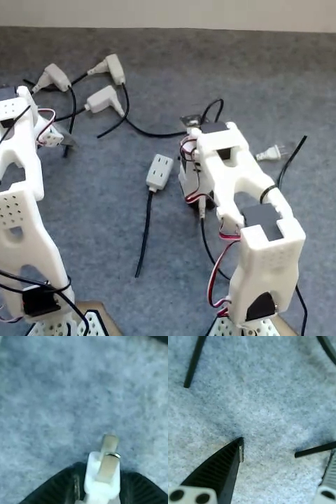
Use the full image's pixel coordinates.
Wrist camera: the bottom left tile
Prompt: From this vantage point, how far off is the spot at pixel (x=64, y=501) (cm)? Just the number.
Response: 9.7

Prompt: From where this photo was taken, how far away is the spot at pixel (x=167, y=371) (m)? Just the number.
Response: 0.089

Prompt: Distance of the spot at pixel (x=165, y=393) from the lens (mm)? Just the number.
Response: 94

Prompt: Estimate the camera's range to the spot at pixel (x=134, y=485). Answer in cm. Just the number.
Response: 10.4

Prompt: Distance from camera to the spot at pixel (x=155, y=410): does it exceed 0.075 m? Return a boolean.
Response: true

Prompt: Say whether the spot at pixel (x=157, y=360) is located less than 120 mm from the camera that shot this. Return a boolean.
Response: true

